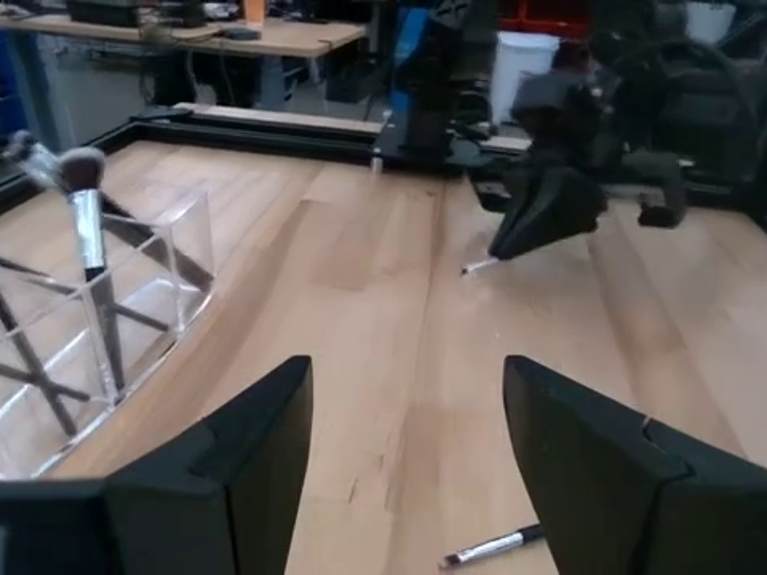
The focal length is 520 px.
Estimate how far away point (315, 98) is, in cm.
192.9
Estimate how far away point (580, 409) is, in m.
0.079
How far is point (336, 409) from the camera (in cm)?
29.1
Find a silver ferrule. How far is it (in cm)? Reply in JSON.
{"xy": [83, 198], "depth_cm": 29.0}
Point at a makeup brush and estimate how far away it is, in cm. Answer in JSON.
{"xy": [80, 162], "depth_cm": 29.1}
